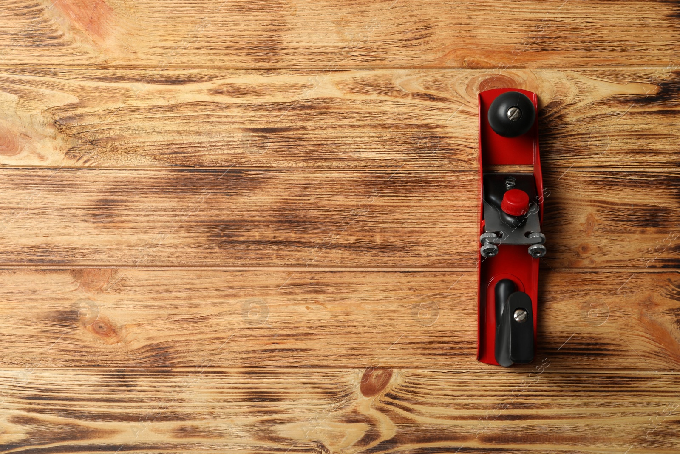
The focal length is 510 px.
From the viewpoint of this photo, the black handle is 40 cm away.
